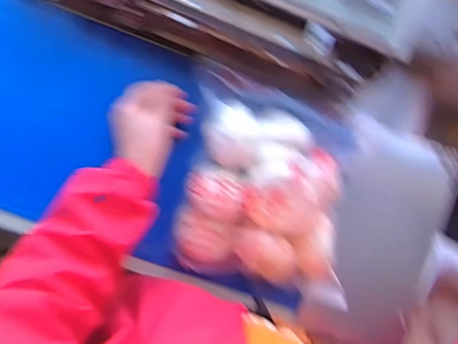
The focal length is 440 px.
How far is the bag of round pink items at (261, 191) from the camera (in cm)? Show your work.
Edge pixels: (174, 250), (344, 294)
Physical size: about 21.6 cm
Size in pixels = sqrt((344 - 174)^2 + (294 - 250)^2) = 176 px
Depth = focal length * physical size / size in pixels = 440 * 21.6 / 176 = 54.0 cm
